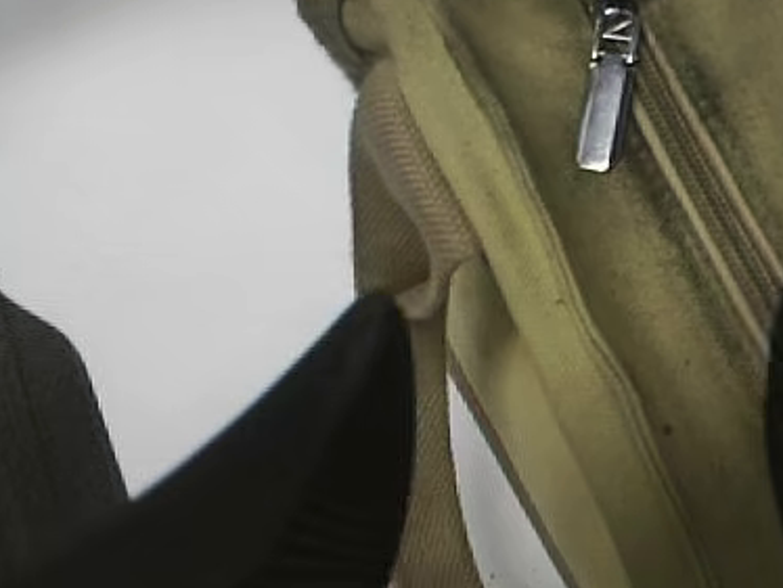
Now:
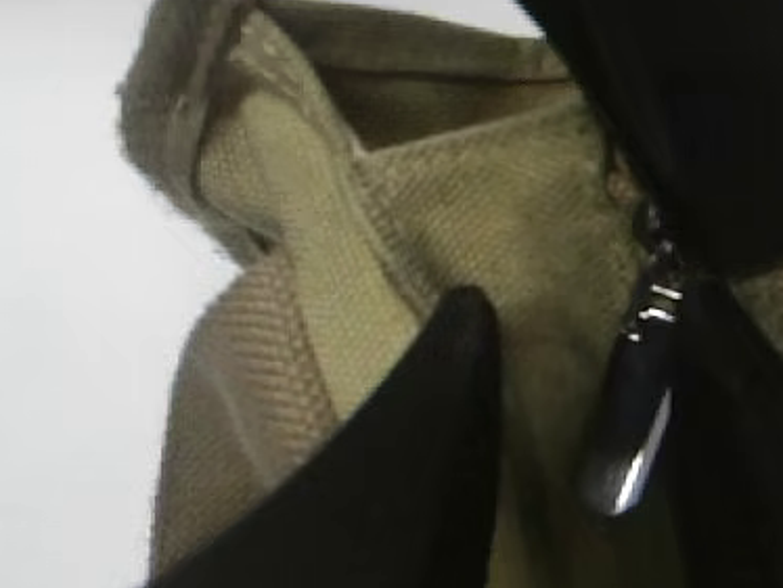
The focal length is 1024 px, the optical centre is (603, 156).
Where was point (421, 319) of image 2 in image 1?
[463, 73]
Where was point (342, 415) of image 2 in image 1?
[435, 144]
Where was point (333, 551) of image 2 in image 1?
on the gripper
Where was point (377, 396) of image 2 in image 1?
on the gripper
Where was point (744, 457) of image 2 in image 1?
on the gripper
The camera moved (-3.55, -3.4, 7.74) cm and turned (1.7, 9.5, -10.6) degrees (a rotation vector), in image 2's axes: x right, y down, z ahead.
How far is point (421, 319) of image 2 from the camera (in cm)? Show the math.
Match in image 1: (463, 73)
Lens distortion: small
Without the rotation = (463, 73) rotated by (-1.7, -9.5, 10.6) degrees = (302, 60)
Parallax in y = 60 - 319 = -259 px
Pixels from centre = 60 - 156 = -96 px
Depth = (focal length × move down - pixels from centre × move ahead) / parallax = (1024 × (-3.4) - (-96) × 7.74) / (-259) = (-3481.6 - (-743.04)) / (-259) = -2738.56 / (-259) = 10.6 cm
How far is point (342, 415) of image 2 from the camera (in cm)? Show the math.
Match in image 1: (435, 144)
Lens distortion: small
Without the rotation = (435, 144) rotated by (-1.7, -9.5, 10.6) degrees = (258, 126)
Parallax in y = 126 - 415 = -289 px
Pixels from centre = 126 - 156 = -30 px
Depth = (focal length × move down - pixels from centre × move ahead) / parallax = (1024 × (-3.4) - (-30) × 7.74) / (-289) = (-3481.6 - (-232.2)) / (-289) = -3249.4 / (-289) = 11.2 cm
